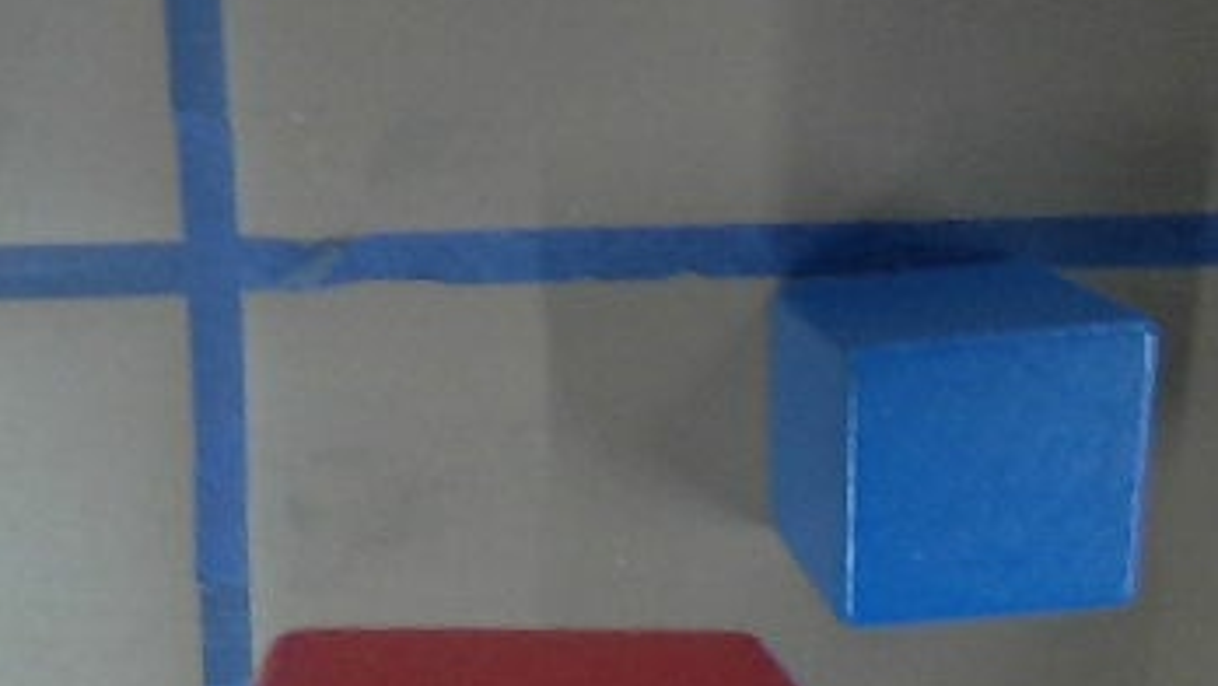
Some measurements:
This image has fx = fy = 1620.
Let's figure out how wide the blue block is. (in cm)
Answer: About 6.3 cm.
